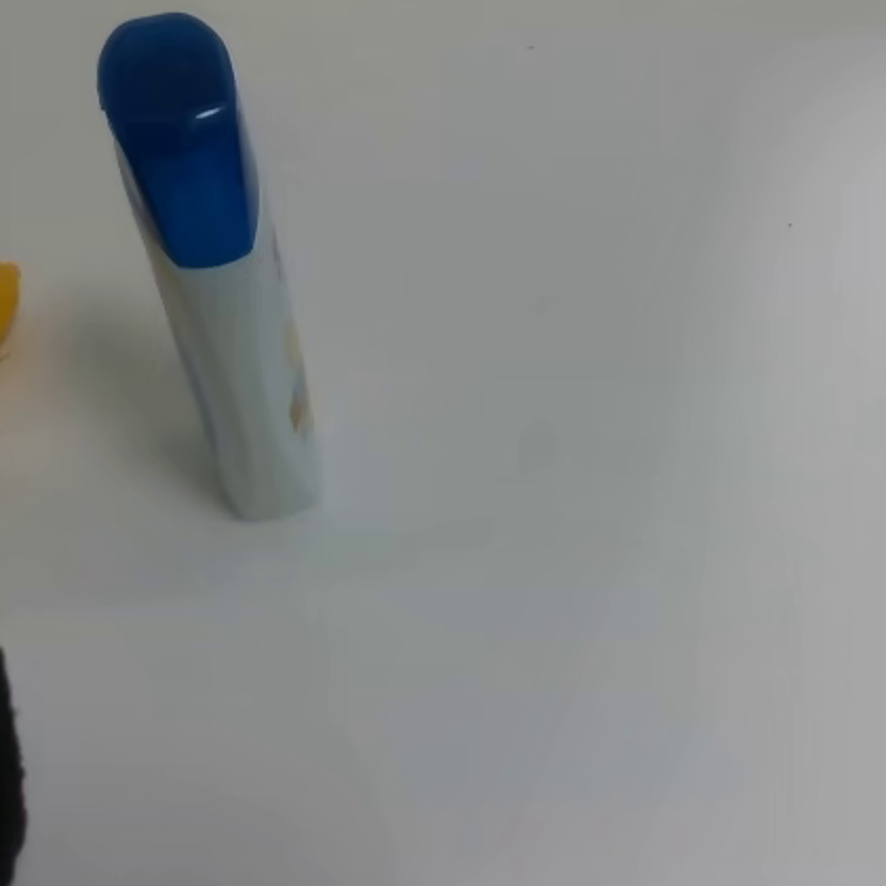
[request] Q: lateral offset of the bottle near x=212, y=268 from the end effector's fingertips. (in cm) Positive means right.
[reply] -7.1
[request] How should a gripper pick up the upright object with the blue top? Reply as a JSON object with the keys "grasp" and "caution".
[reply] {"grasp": "Close on the narrow sides of the white body, below the blue top", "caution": "It is tall and slim, so avoid knocking it over, and grip gently in case the body is soft"}
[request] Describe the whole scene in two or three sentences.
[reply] A tall, slim white container with a shiny blue top stands on a plain, pale surface, towards the upper left. Part of something yellow-orange shows at the left edge, and something black is cut off at the lower left. The rest of the surface is mostly bare.
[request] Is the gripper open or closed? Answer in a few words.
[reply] Can't tell from this view.
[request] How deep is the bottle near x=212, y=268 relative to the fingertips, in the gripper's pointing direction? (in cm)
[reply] 21.4
